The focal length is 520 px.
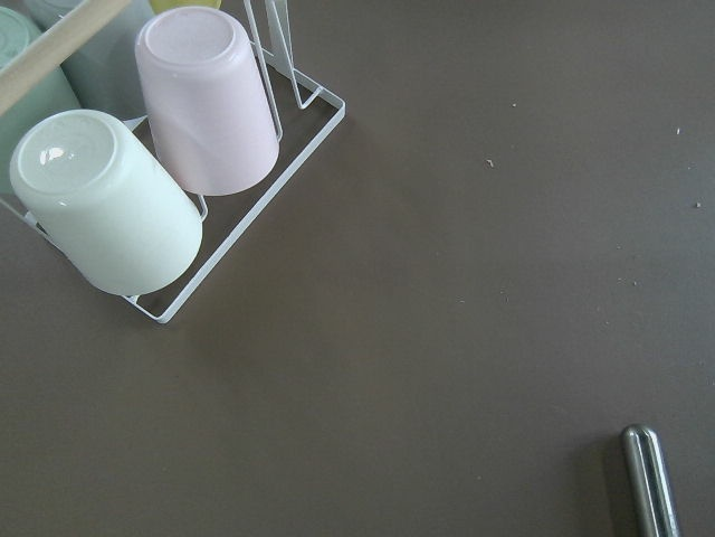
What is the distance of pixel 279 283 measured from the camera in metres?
0.393

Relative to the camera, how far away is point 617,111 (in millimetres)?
460

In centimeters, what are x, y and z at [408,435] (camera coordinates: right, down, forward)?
(3.5, 11.5, 36.4)

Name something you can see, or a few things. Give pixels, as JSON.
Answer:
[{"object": "cup rack", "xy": [203, 209]}]

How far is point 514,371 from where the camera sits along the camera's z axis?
15.04 inches

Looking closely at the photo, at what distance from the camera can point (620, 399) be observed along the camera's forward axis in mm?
380

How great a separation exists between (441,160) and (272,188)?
14.3 cm

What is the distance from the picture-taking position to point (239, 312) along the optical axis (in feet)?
1.258

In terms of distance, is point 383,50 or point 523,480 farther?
point 383,50

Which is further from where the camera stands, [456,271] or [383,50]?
[383,50]

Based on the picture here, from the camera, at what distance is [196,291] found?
387 mm

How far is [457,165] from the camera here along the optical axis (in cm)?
43.4

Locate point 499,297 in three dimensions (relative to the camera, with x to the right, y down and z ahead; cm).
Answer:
(10.9, 2.0, 40.0)

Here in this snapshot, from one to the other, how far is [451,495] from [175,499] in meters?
0.184

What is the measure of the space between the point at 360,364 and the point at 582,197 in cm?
23.1

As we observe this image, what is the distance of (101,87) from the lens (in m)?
0.309

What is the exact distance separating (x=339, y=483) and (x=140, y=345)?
171 mm

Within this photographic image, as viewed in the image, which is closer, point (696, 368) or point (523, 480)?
point (523, 480)
